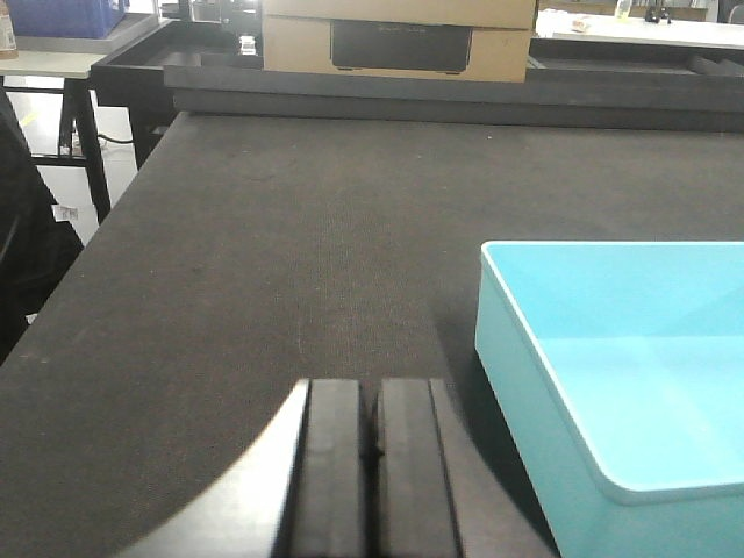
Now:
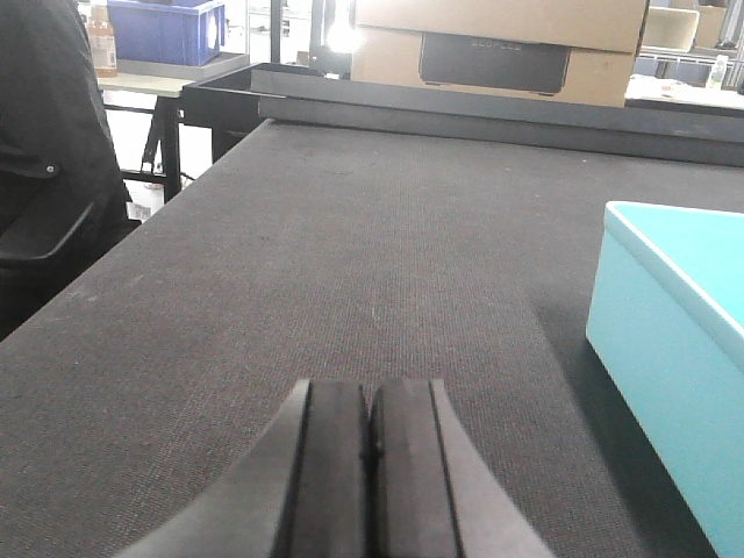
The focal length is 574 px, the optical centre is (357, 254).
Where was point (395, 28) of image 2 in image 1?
[304, 16]
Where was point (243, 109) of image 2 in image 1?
[158, 88]
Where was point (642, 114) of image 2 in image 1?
[541, 87]
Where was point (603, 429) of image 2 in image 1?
[483, 438]
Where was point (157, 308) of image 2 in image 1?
[106, 365]
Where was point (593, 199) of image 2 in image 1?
[493, 186]
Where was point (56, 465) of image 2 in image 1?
[45, 537]
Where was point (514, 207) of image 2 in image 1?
[423, 205]
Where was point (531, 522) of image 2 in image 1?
hidden
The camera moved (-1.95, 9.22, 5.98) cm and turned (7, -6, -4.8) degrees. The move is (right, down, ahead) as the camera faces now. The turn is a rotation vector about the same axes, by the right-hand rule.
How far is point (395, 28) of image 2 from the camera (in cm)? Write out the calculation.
Same point in image 1: (304, 16)
Lens distortion: small
Without the rotation = (304, 16) rotated by (-7, 6, 4.8) degrees = (382, 94)
Parallax in y = 94 − 28 = 66 px
Pixels from centre = 94 − 254 = -160 px
Depth = (focal length × move down − pixels from centre × move ahead) ÷ parallax = (574 × 9.22 − (-160) × 5.98) ÷ 66 = (5292.28 − (-956.8)) ÷ 66 = 6249.08 ÷ 66 = 94.7 cm
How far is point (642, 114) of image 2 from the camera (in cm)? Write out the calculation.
Same point in image 1: (541, 87)
Lens distortion: small
Without the rotation = (541, 87) rotated by (-7, 6, 4.8) degrees = (615, 174)
Parallax in y = 174 − 114 = 60 px
Pixels from centre = 174 − 254 = -80 px
Depth = (focal length × move down − pixels from centre × move ahead) ÷ parallax = (574 × 9.22 − (-80) × 5.98) ÷ 60 = (5292.28 − (-478.4)) ÷ 60 = 5770.68 ÷ 60 = 96.2 cm
